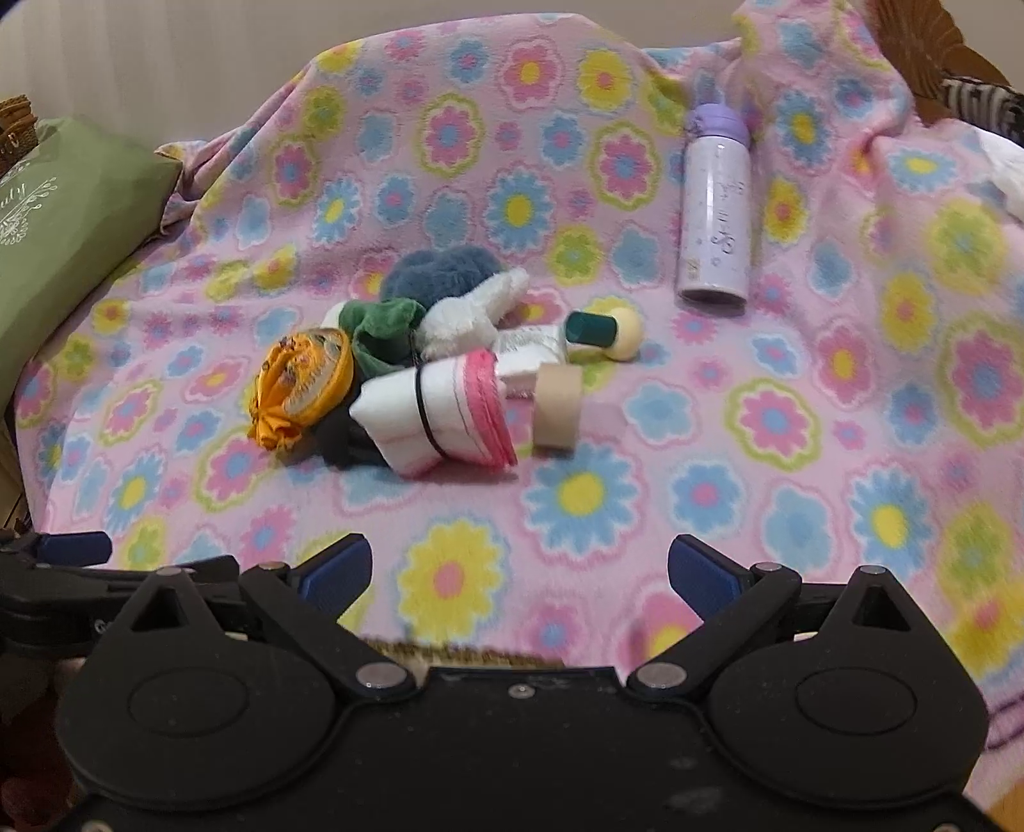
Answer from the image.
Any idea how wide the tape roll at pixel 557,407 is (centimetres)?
Roughly 2.6 centimetres
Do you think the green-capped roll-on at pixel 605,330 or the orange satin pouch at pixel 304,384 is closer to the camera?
The orange satin pouch
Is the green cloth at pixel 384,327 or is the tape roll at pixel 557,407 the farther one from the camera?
The green cloth
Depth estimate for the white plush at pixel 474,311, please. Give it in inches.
Roughly 12.5 inches
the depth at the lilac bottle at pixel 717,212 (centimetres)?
Roughly 34.6 centimetres
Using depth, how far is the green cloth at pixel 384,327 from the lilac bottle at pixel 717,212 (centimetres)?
Roughly 27.8 centimetres
